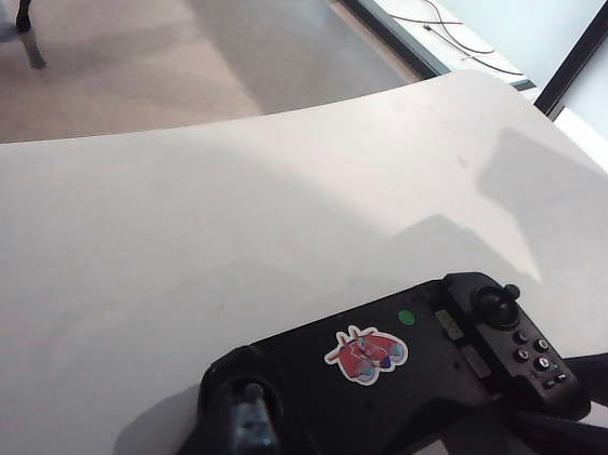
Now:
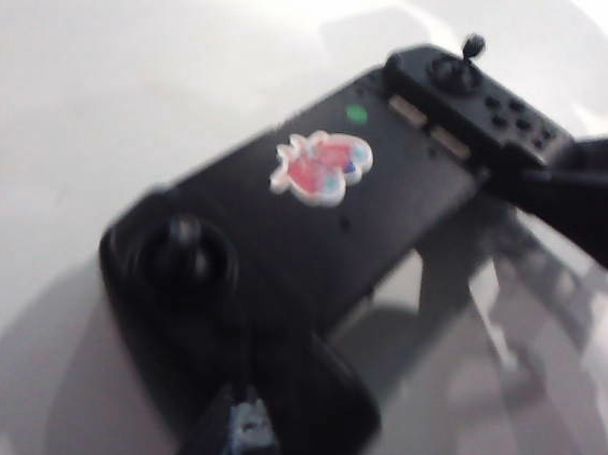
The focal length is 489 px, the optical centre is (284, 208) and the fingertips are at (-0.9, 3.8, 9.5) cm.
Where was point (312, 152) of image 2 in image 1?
[361, 343]
